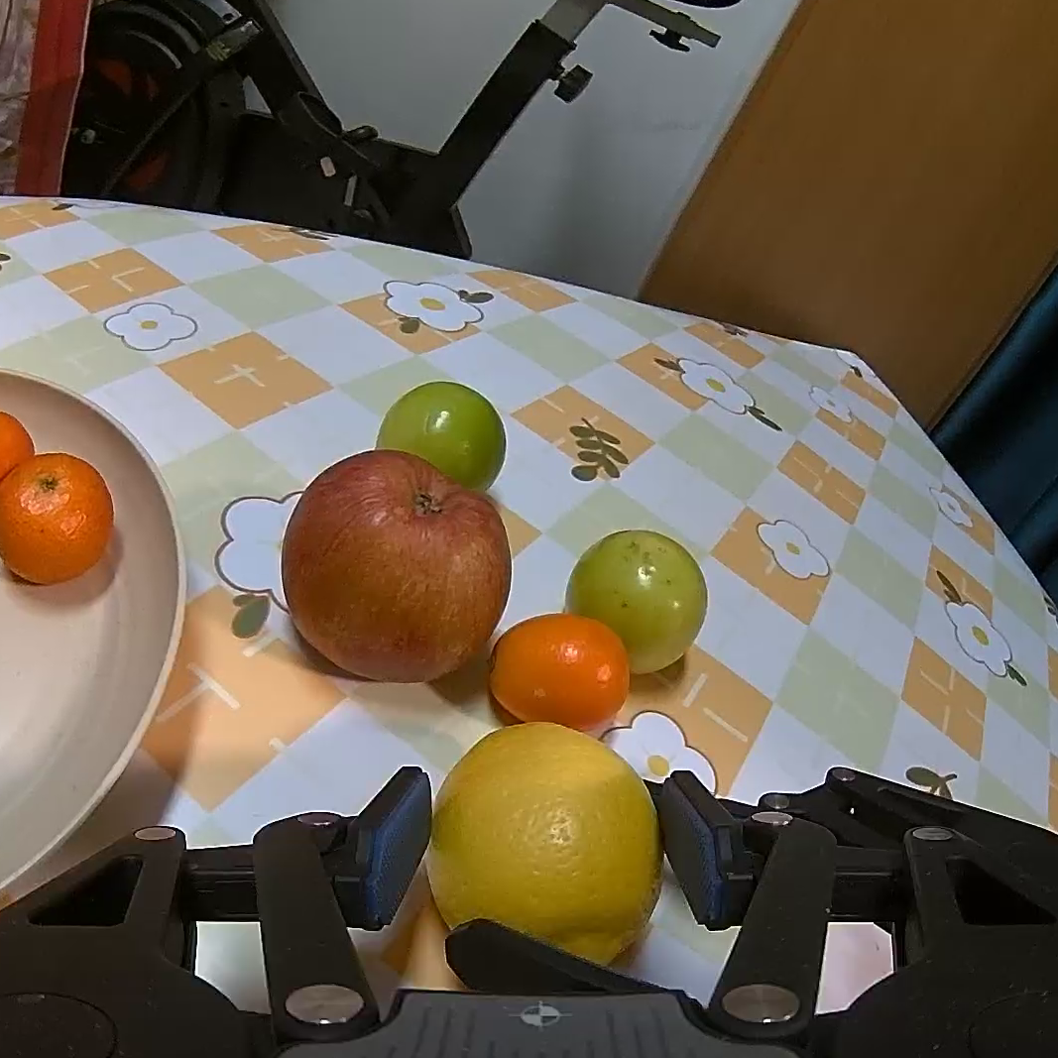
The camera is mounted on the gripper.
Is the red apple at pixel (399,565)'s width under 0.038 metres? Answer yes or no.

no

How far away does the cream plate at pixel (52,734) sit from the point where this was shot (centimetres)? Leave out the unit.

15.7

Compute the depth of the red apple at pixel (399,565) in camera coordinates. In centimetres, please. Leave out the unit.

18.2

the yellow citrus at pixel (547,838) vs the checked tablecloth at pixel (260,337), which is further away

checked tablecloth

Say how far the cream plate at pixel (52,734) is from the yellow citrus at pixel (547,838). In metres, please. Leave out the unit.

0.128

